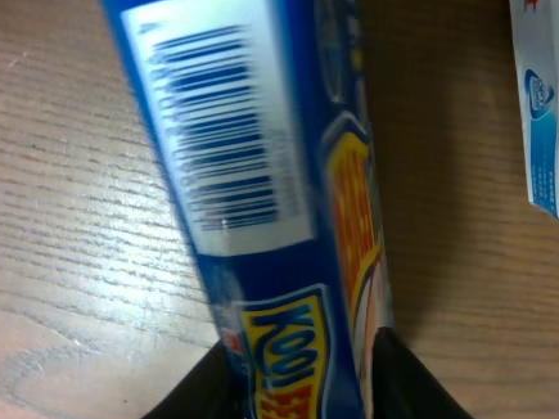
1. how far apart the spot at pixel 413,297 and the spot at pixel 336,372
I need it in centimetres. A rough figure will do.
12 cm.
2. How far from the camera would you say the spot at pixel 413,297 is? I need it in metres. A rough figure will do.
0.18 m.
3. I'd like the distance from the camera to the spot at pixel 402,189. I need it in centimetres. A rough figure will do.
16 cm.
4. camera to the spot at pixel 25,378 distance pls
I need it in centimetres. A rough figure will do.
21 cm.
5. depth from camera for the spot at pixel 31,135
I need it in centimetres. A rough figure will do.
17 cm.
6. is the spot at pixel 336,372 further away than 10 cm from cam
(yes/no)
No.
